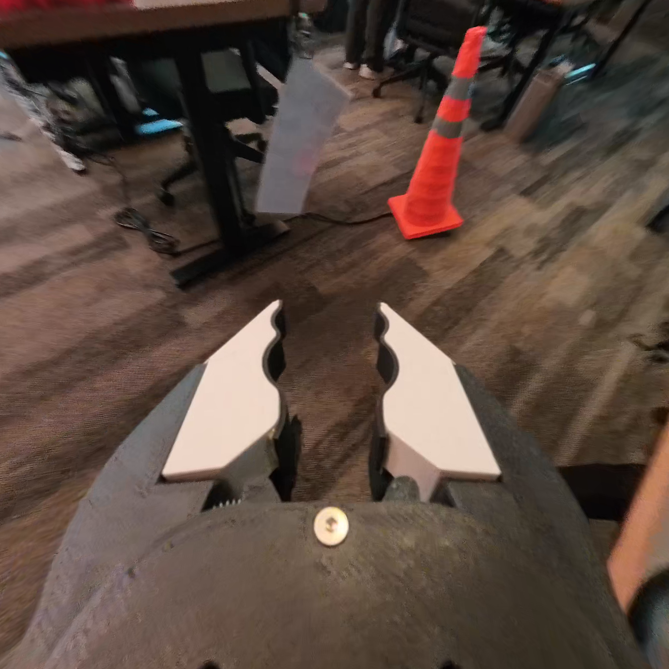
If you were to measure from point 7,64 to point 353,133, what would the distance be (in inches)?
74.11

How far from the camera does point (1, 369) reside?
91.1cm

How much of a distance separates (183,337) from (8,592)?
0.744 metres

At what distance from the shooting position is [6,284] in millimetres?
1055

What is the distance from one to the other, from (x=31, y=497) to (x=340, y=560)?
116.8cm

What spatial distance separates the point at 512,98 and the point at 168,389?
2864 mm

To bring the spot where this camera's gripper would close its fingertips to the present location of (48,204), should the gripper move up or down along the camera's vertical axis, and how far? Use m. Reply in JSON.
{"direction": "up", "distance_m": 0.575}

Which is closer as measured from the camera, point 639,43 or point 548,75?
point 548,75

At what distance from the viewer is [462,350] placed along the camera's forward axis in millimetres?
1159

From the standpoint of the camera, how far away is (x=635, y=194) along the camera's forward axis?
1.923 metres

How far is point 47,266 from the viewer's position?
1.115 m

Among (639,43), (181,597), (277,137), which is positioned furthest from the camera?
(639,43)

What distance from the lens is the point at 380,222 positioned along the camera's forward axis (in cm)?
147.5

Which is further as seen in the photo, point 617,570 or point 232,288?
point 232,288

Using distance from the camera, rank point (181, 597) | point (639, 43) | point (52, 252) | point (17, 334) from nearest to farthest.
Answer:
point (181, 597) → point (17, 334) → point (52, 252) → point (639, 43)

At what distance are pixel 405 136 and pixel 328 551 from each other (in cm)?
239.8

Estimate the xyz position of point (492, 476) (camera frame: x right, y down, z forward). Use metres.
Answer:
(0.035, 0.031, 0.062)

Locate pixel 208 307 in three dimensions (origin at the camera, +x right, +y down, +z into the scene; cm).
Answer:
(-50.0, -10.6, 111.2)

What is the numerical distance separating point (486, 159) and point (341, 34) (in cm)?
204.7

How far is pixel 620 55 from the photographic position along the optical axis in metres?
3.385

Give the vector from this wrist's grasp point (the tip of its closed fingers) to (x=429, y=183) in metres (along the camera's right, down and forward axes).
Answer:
(0.422, -0.660, 1.102)

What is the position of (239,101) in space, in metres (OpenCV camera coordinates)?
(-0.345, -0.851, 1.024)

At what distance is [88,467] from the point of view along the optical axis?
0.814 m

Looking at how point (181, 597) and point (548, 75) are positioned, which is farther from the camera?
point (548, 75)

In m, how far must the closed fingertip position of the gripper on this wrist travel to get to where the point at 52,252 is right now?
1.555

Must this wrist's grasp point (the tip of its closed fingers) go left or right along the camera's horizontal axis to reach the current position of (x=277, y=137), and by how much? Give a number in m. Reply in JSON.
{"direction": "left", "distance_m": 0.174}

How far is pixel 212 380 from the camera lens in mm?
87
